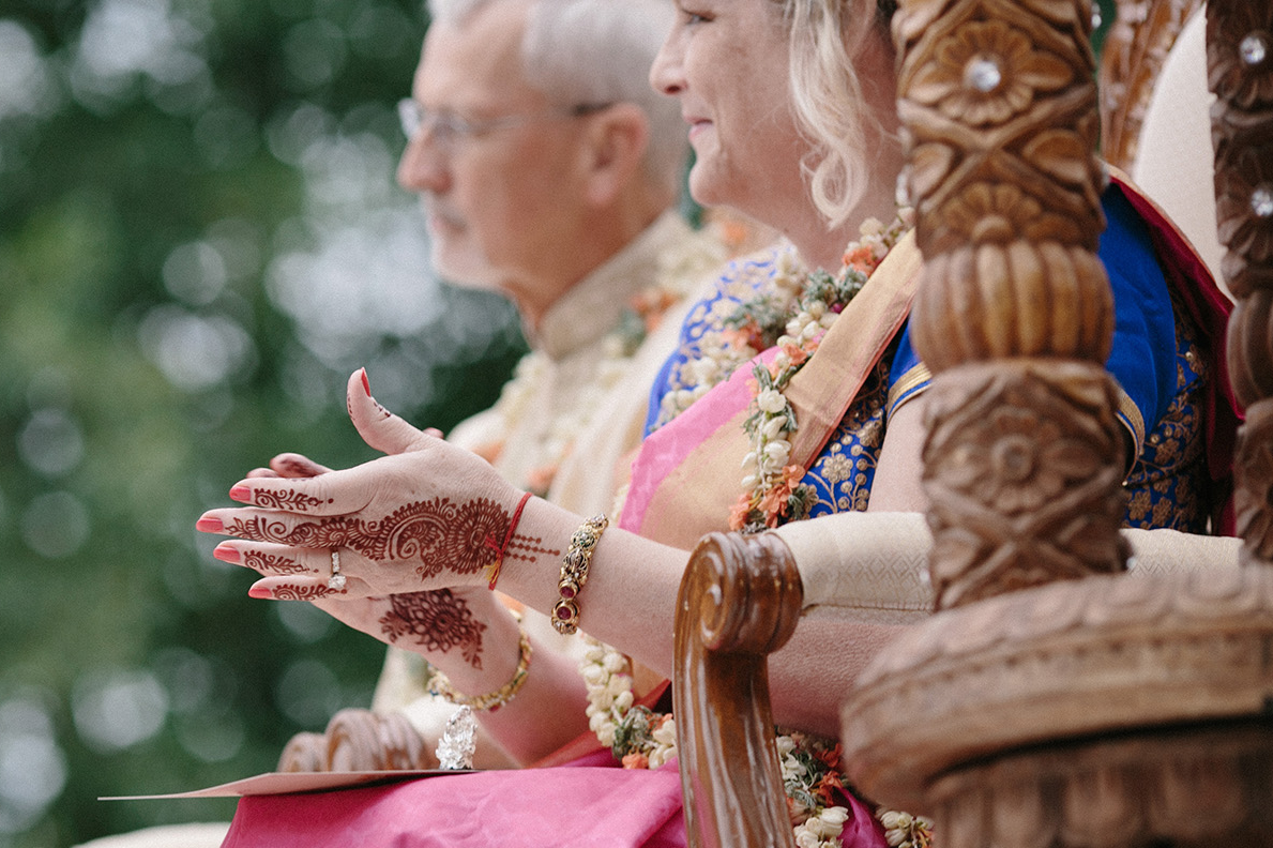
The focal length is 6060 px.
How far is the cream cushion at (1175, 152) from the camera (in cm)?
360.6
